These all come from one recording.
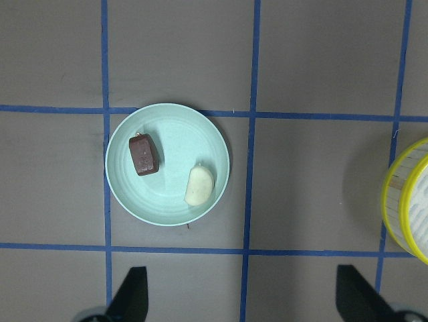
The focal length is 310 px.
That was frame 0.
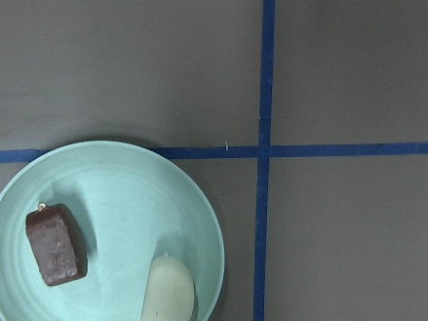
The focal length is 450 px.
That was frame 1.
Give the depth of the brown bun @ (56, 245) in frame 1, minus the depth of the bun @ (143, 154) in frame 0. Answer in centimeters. -12.7 centimeters.
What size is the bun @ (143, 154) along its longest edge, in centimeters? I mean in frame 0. 6.4 centimeters.
